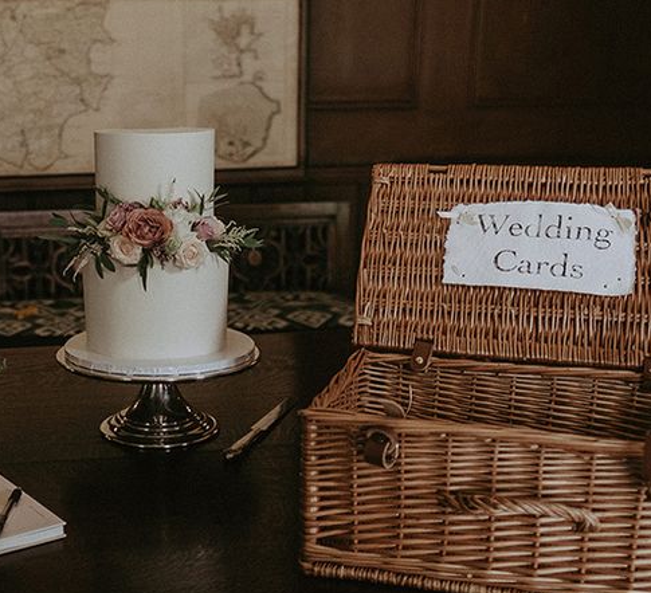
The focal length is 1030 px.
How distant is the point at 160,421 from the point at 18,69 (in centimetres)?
282

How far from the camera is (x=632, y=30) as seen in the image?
15.4 ft

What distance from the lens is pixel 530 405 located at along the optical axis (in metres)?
1.66

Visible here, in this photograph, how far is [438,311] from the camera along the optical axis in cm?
163

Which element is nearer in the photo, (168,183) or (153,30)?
(168,183)

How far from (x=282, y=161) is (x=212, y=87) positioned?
1.40ft

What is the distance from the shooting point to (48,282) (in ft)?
14.3

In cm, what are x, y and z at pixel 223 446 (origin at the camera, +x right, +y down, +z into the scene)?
(-18, 26, 177)

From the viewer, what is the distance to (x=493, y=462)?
1.20 m

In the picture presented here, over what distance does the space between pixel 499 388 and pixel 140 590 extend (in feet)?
2.24

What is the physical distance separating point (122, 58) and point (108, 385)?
2438 mm

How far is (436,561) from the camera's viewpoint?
4.07 ft

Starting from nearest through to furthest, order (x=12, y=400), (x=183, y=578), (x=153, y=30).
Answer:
(x=183, y=578) → (x=12, y=400) → (x=153, y=30)

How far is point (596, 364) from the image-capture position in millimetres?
1564

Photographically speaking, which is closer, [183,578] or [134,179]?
[183,578]

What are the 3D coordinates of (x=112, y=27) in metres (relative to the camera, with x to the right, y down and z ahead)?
(-0.86, -1.08, 4.24)

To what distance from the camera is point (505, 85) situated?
467 cm

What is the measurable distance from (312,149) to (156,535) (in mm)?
3327

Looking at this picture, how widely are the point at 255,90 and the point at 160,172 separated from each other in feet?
9.22

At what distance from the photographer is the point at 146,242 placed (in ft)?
5.32

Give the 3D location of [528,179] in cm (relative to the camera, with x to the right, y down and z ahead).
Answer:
(32, -18, 163)

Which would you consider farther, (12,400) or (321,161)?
(321,161)

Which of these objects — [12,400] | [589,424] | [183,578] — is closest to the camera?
[183,578]
